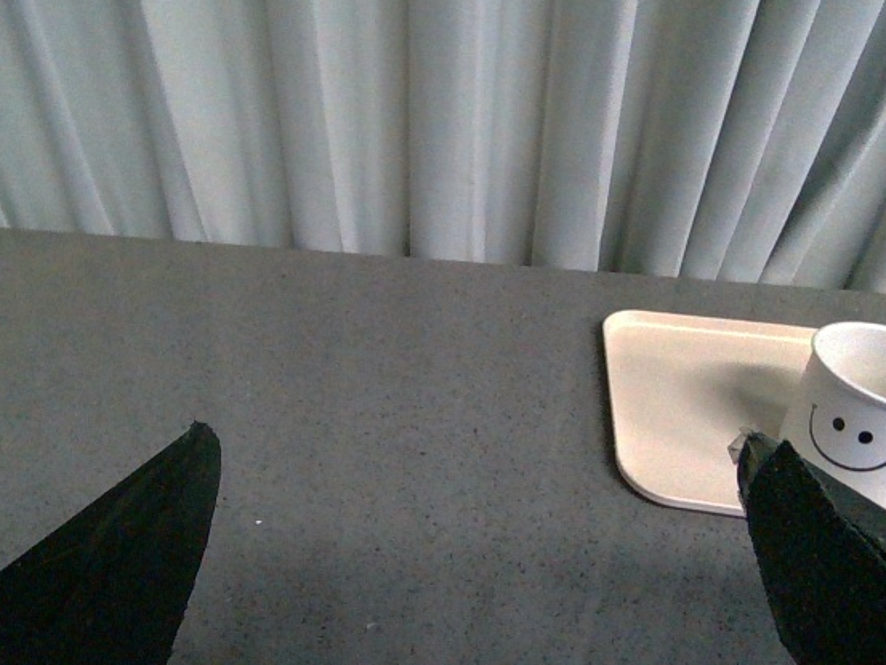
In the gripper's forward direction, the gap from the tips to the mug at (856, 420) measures 199 mm.
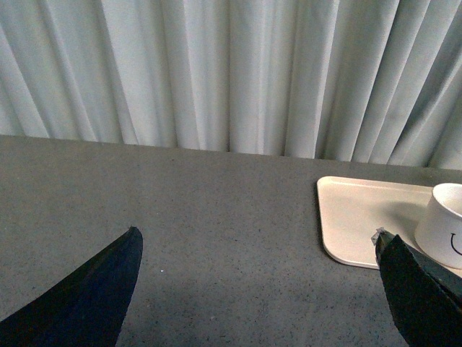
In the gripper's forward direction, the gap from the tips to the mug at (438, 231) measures 205 mm.
